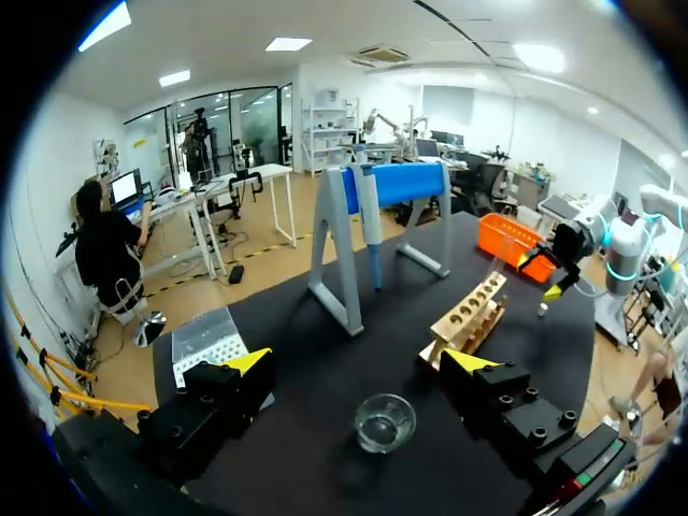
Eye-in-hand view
### Checking: how far is point (349, 341) from my camera right now?
0.39m.

### Distance from camera to point (386, 166): does it exceed 0.5m? Yes or no?
No.

### So how far away from us is point (270, 130) in this picture?
4.67m.

### From where this photo was taken, how far away is point (424, 144)?
2.17m.

